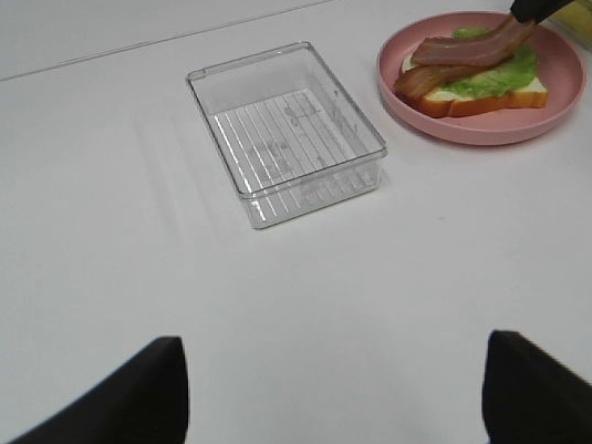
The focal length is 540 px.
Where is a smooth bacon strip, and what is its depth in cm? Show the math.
Pixel: (484, 50)
Edge pixels: (417, 64), (531, 31)
Size in the image = sqrt((531 - 417)^2 + (64 - 31)^2) = 119 px
True size: about 11.3 cm
Distance = focal length * true size / size in the image = 540 * 11.3 / 119 = 51.3 cm
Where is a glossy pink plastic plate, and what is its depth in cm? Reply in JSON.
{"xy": [562, 74], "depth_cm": 57.0}
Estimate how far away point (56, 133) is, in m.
0.565
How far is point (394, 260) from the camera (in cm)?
44.5
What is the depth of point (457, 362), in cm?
38.4
